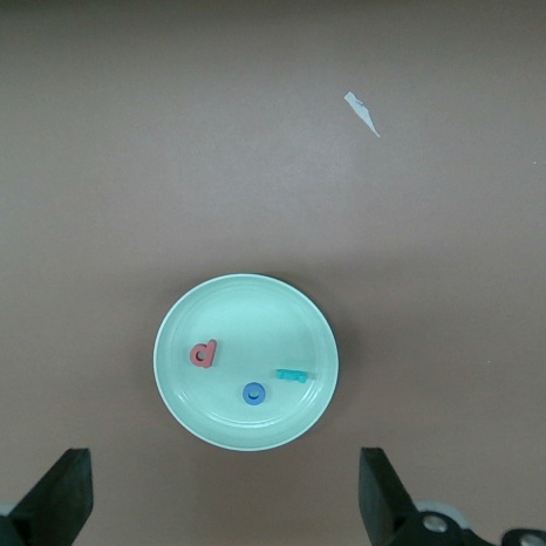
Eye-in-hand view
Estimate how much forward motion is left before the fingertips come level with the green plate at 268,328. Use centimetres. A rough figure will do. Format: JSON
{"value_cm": 33}
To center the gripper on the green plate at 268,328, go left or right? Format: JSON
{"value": "right"}
